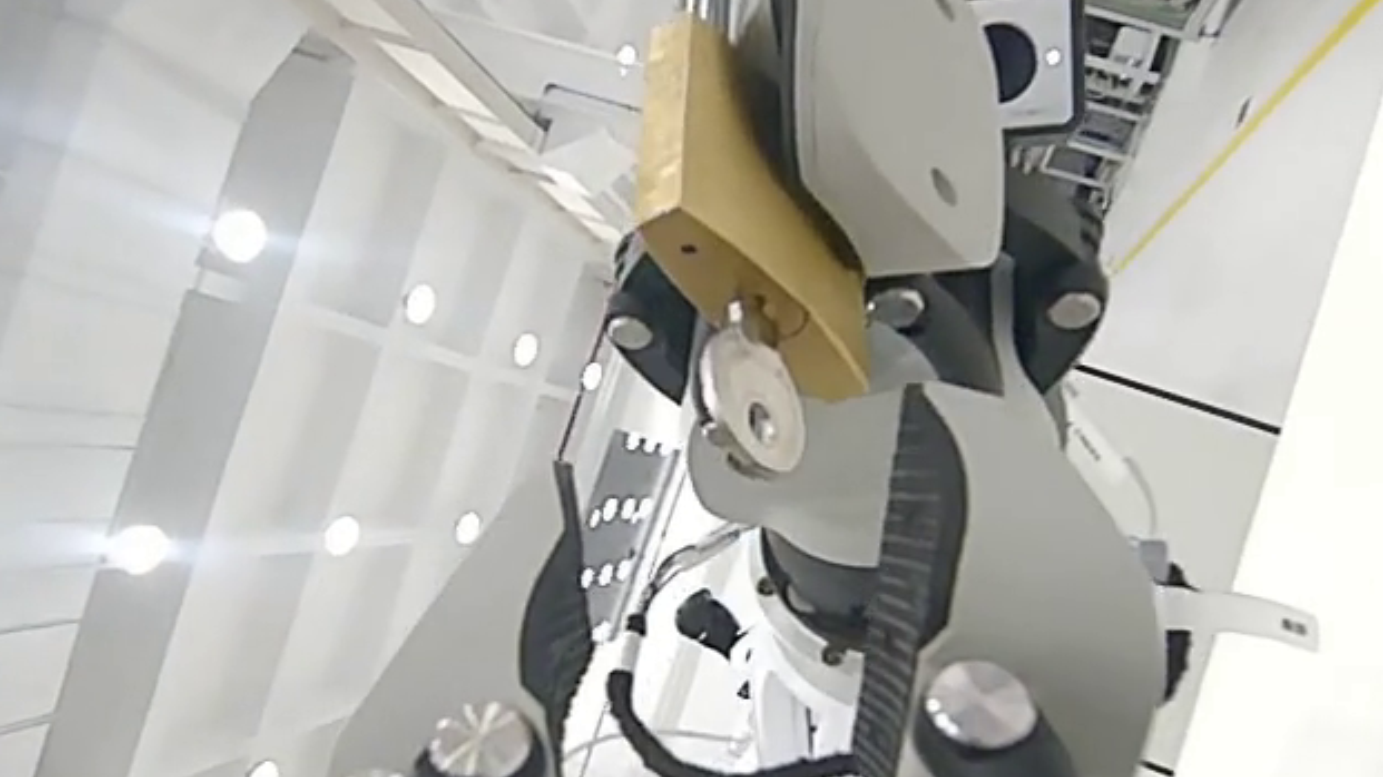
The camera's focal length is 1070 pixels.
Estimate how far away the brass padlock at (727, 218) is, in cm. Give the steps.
Actual size ≈ 6.2 cm
Endpoints: (646, 77), (831, 400)
Apparent size = sqrt((831 - 646)^2 + (400 - 77)^2) = 372 px
Depth = focal length * actual size / apparent size = 1070 * 6.2 / 372 = 17.8 cm
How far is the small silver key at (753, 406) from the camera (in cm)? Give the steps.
Actual size ≈ 2.5 cm
Endpoints: (702, 349), (801, 461)
Apparent size = sqrt((801 - 702)^2 + (461 - 349)^2) = 149 px
Depth = focal length * actual size / apparent size = 1070 * 2.5 / 149 = 18.0 cm
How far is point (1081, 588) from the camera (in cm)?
10.6
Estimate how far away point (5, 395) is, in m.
3.895
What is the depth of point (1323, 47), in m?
3.571
